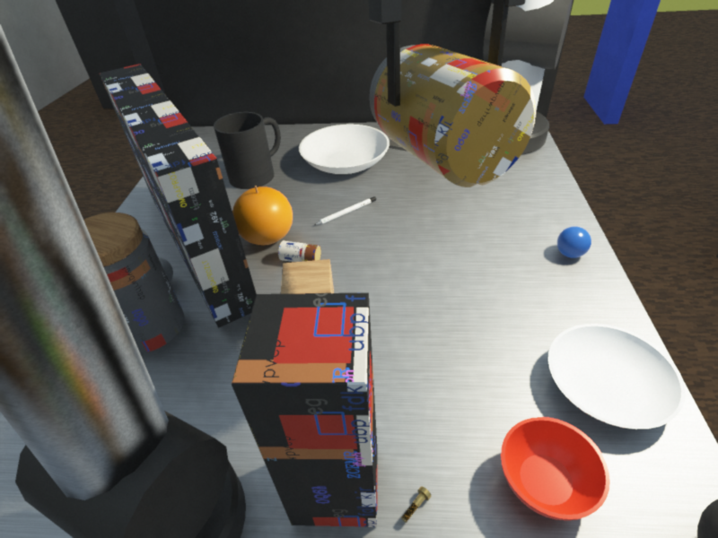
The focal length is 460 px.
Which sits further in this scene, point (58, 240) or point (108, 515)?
point (108, 515)

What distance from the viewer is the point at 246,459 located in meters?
0.412

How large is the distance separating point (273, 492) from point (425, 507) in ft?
0.422

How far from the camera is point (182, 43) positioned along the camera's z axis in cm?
83.4

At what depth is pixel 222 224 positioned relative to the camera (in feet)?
1.489

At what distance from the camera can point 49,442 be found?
22.8 cm

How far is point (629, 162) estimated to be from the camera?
2.320m

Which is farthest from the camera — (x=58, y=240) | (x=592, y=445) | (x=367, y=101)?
(x=367, y=101)

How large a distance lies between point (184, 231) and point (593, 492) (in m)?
0.417

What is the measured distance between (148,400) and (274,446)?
0.078 metres

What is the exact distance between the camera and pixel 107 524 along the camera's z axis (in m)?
0.255

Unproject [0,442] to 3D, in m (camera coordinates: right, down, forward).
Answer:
(-0.343, 0.166, 0.437)

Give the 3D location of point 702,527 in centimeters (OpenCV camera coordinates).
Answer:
(24.2, 18.2, 32.2)

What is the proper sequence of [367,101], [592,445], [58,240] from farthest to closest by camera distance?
[367,101] > [592,445] > [58,240]

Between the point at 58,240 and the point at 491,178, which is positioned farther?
the point at 491,178

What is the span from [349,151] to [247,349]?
2.042ft

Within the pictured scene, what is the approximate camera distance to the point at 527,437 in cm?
39.7

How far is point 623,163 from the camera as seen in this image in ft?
7.601

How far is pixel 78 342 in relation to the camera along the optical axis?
208 millimetres

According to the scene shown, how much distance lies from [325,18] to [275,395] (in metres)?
0.746

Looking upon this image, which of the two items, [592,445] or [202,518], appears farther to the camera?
[592,445]

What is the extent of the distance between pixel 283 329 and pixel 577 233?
0.441 m

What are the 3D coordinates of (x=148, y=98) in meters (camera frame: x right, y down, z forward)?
(-0.243, -0.197, 0.526)
